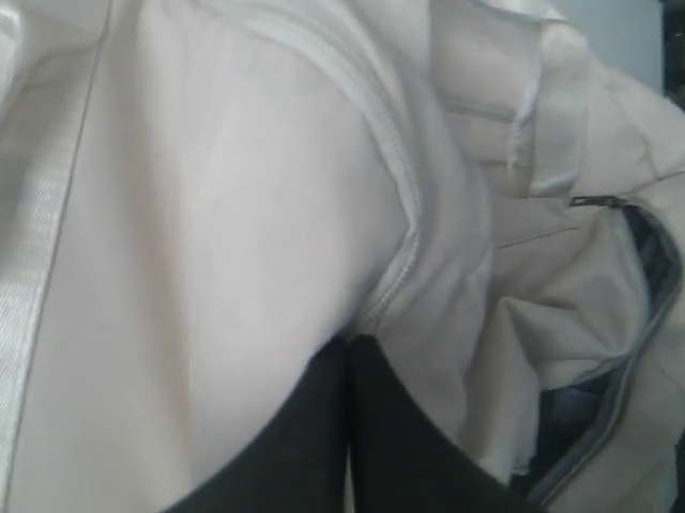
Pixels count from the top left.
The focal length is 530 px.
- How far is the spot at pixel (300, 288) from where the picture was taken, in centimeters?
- 12.7 cm
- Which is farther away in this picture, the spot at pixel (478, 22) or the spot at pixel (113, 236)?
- The spot at pixel (478, 22)
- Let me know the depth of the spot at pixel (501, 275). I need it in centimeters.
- 37.5 cm
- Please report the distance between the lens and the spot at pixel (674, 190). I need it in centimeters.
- 37.8 cm
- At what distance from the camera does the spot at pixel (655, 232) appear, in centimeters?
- 37.4 cm
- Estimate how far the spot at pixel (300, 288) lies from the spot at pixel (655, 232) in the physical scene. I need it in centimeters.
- 33.8 cm
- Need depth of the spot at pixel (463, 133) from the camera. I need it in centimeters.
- 34.5 cm
